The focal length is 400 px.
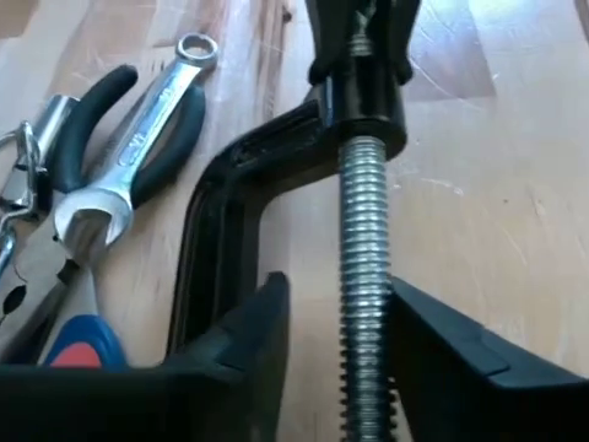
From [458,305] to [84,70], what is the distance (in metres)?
0.220

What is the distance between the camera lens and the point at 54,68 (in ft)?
0.726

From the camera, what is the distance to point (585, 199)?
0.456ft

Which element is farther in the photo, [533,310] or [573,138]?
[573,138]

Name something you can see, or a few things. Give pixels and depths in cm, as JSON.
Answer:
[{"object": "wrench", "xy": [142, 135], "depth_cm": 16.3}]

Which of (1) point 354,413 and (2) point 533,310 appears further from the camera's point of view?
(2) point 533,310

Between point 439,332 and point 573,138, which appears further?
point 573,138

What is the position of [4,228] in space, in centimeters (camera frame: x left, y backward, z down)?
(11.0, -14.6, 0.3)

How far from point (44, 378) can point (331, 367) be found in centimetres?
9.9

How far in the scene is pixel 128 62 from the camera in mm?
214

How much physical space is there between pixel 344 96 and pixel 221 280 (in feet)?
0.194

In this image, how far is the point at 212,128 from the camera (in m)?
0.180

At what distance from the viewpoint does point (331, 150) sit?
0.340 feet

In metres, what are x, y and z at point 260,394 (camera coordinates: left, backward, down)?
(0.006, -0.067, 0.030)

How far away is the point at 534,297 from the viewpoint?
0.125 m

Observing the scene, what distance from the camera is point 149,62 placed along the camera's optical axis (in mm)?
211

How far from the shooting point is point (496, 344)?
67mm

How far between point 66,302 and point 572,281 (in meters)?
0.170
